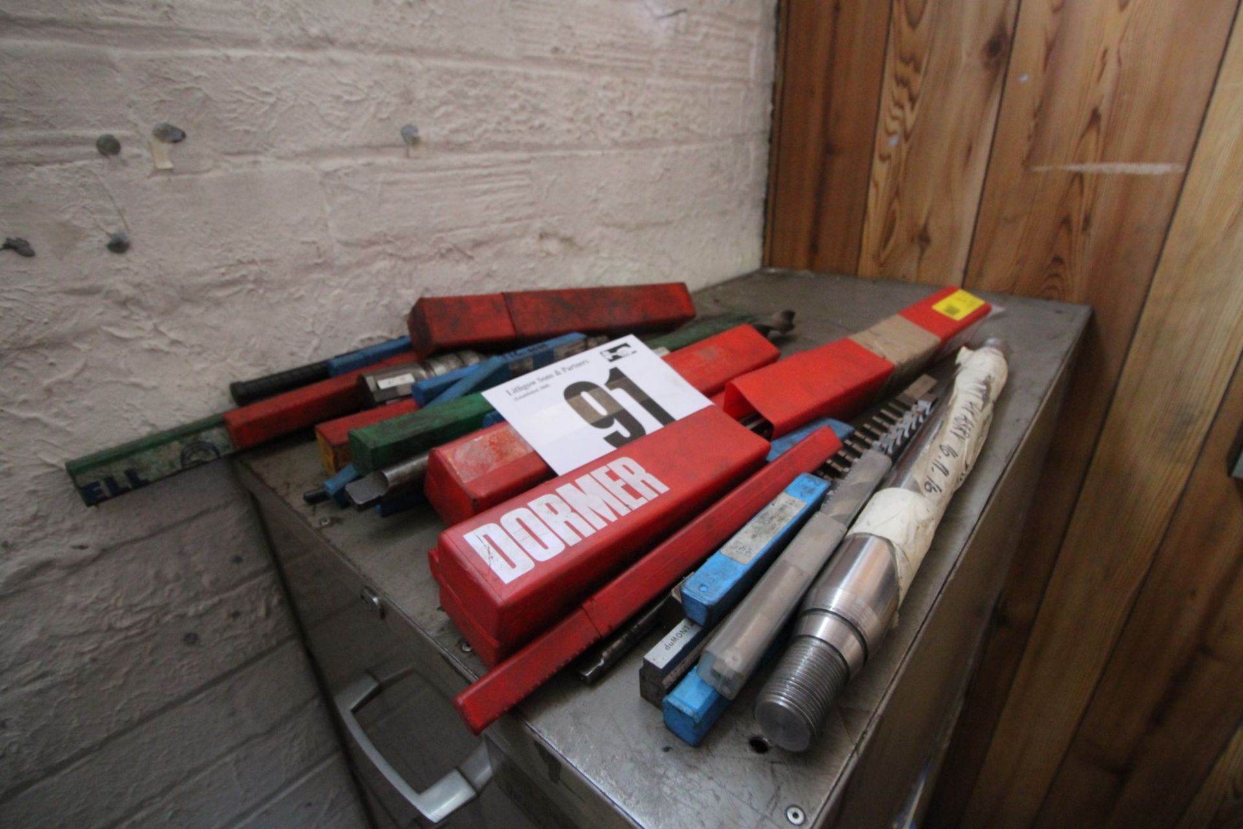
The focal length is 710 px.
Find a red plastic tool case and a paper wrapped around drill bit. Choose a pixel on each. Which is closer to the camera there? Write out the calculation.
Red plastic tool case: at (583, 543), depth ≈ 48.8 cm
Paper wrapped around drill bit: at (937, 464), depth ≈ 59.7 cm
Compare the depths: 48.8 < 59.7
Closer: red plastic tool case
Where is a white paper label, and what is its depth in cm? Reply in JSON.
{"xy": [595, 401], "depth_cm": 68.2}
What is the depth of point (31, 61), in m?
0.569
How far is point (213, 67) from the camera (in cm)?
65.3
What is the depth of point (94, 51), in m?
0.593
